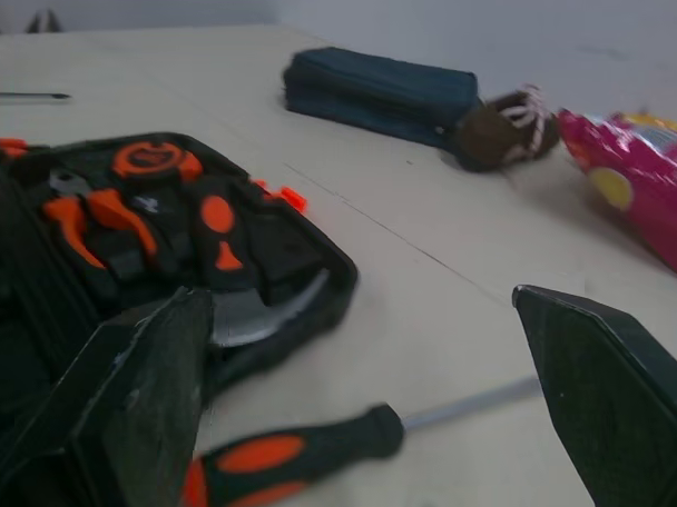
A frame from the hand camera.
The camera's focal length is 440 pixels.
Camera-wise, the small screwdriver seen at [312, 450] or pixel [129, 364], which is closer? Answer: Pixel [129, 364].
depth of pixel [561, 230] Answer: Close to 37.6 centimeters.
Which sits in front relative to the camera, pixel [267, 171] or pixel [577, 429]? Answer: That would be pixel [577, 429].
How far into the scene is pixel [114, 258], counting from the camera? Answer: 23.9 centimeters or so.
does the camera sit more than 57 centimeters from pixel [572, 236] Answer: No
I need to know: is pixel [166, 358] over 10 centimeters from the camera? Answer: No
